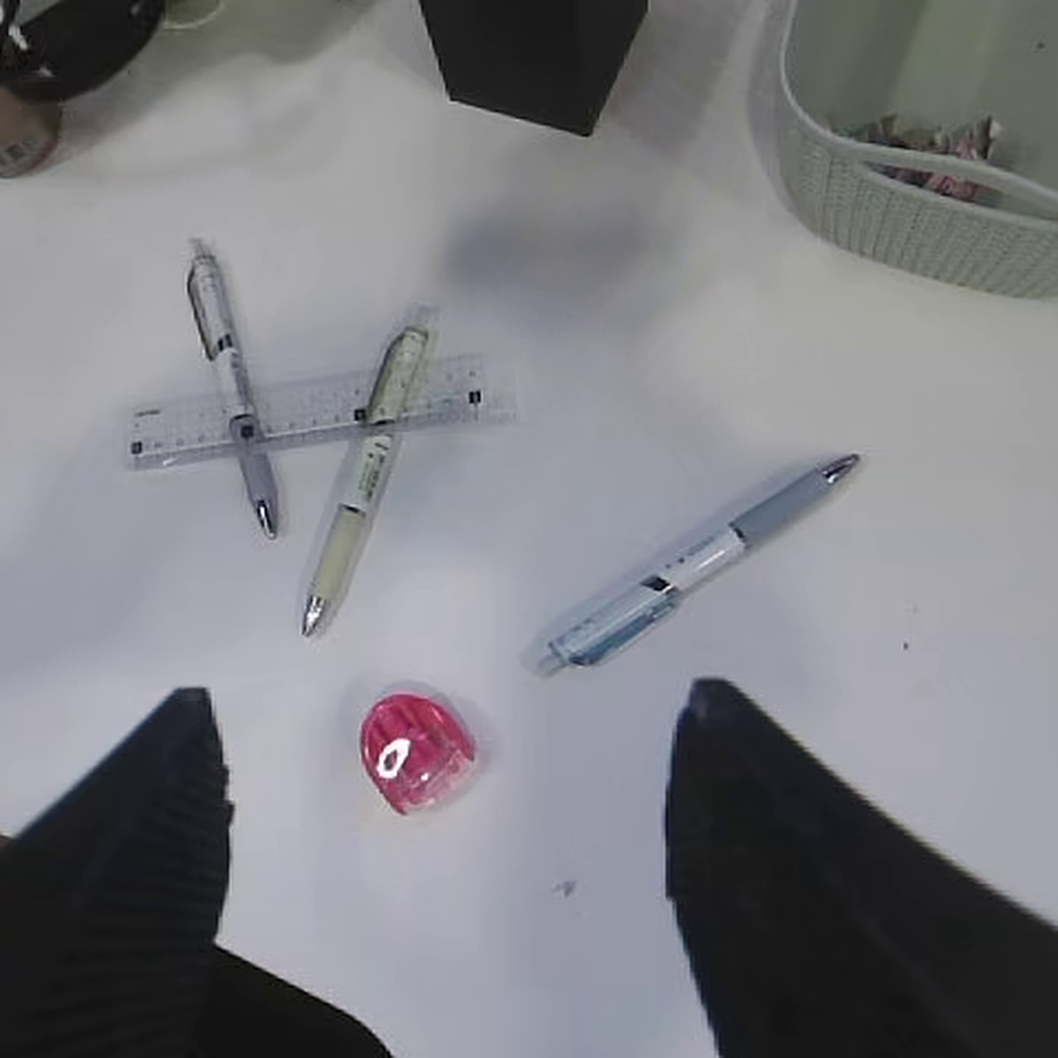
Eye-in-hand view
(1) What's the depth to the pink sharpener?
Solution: I'd estimate 40.4cm.
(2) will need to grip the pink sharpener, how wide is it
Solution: Around 4.0cm across.
